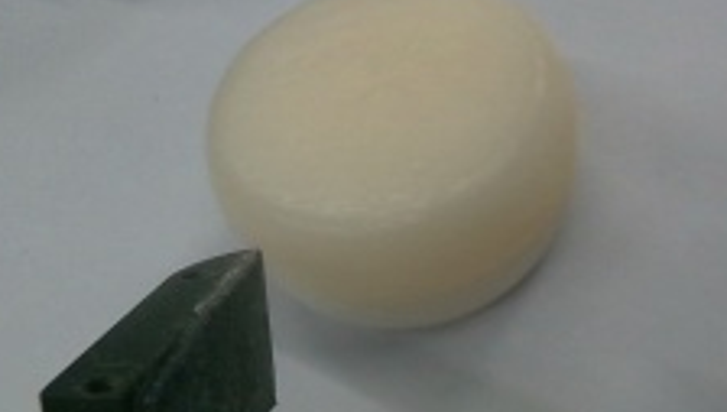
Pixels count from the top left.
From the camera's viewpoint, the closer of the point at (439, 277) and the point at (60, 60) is the point at (439, 277).
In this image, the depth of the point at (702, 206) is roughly 131 millimetres.
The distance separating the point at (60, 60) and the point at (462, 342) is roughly 152 millimetres.
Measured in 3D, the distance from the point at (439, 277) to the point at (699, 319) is 48 millimetres.
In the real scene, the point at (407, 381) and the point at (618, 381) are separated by 38 millimetres, point to point.
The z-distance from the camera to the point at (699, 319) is 118 millimetres.
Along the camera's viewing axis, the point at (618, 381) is 116 millimetres out.
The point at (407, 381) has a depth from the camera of 129 millimetres.
